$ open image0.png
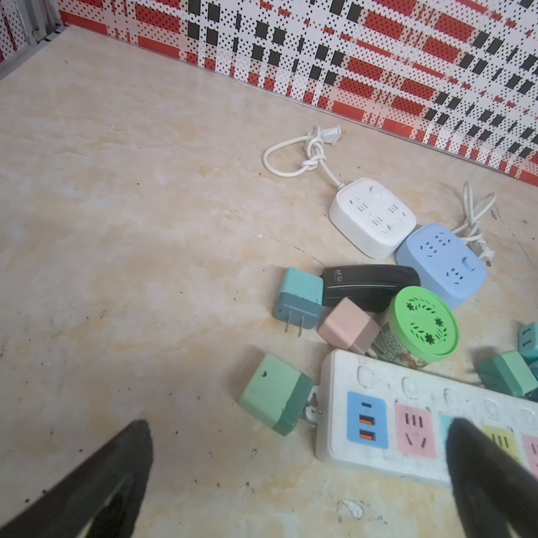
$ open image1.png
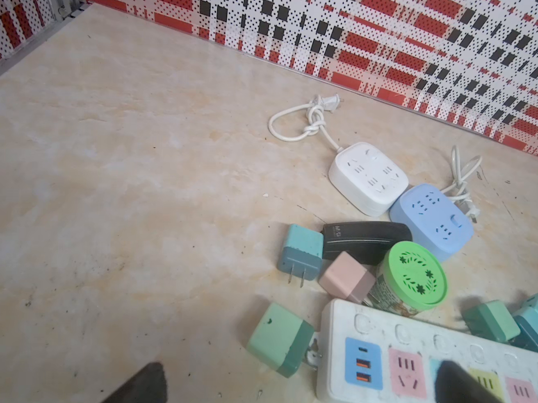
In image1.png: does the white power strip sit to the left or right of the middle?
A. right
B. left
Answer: A. right
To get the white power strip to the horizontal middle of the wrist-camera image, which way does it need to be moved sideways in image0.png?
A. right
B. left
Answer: B. left
